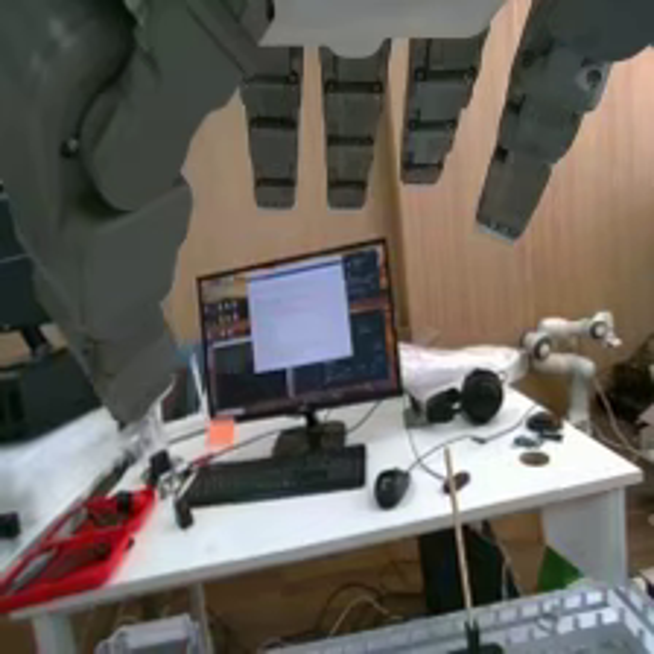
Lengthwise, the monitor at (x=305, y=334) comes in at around five hundred twenty-nine millimetres.
